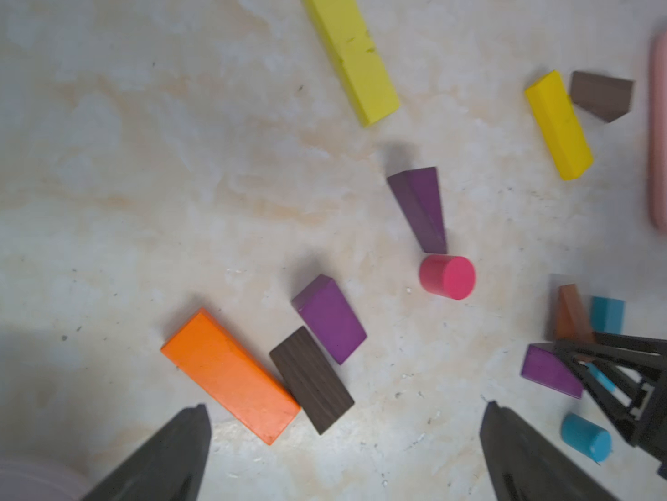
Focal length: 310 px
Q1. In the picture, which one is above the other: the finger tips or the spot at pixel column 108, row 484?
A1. The finger tips appear above the spot at pixel column 108, row 484 in the picture.

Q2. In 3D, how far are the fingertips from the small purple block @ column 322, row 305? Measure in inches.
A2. Approximately 4.0 in.

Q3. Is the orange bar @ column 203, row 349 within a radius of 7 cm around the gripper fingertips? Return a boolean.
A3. false

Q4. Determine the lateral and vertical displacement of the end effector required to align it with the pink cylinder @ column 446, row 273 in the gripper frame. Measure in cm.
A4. Aligning the claw with the pink cylinder @ column 446, row 273 in gripper coordinates takes 7.7 cm to the right and 2.8 cm down.

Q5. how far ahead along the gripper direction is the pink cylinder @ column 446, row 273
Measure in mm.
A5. 122 mm.

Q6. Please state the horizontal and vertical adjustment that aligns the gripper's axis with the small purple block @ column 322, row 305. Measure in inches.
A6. You'd move 0.4 in to the left and 1.3 in down.

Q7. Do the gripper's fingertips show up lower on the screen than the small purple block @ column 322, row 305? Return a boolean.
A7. True.

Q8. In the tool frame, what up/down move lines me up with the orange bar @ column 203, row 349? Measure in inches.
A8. The TCP, moving up or down in the end effector's frame to center on the orange bar @ column 203, row 349, needs to go 1.8 in down.

